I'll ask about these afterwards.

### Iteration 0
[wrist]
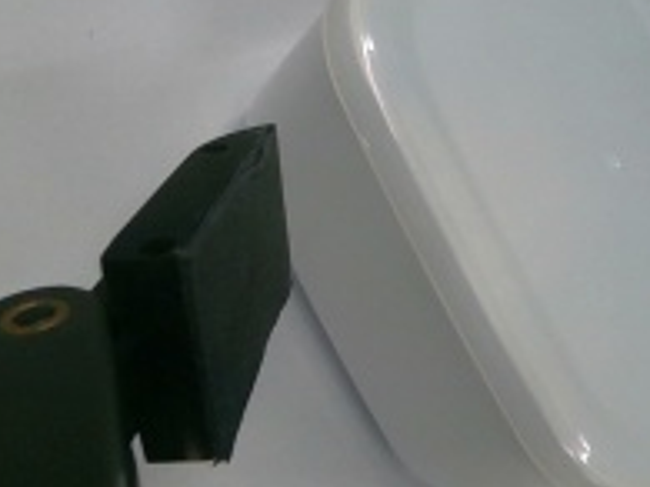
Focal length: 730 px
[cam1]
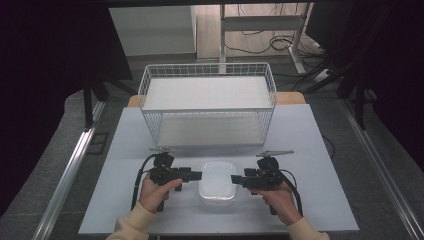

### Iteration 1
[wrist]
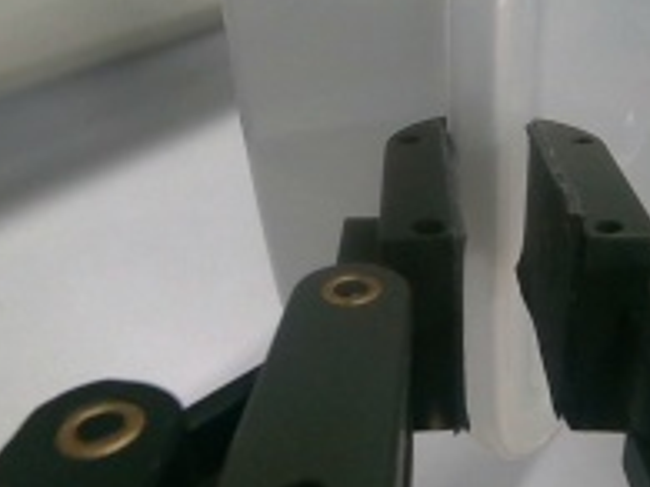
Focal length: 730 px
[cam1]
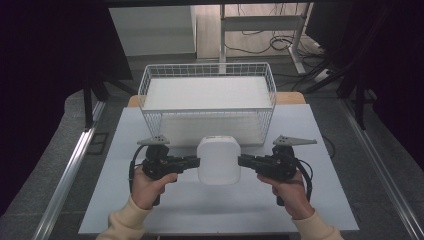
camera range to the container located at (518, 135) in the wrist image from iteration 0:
14.0cm.
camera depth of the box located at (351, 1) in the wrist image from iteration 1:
13.4cm.
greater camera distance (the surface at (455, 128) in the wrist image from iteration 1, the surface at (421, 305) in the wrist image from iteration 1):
The surface at (455, 128) in the wrist image from iteration 1.
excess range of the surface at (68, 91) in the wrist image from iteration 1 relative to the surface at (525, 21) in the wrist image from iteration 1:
19.1cm.
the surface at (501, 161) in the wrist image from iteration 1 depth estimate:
11.9cm.
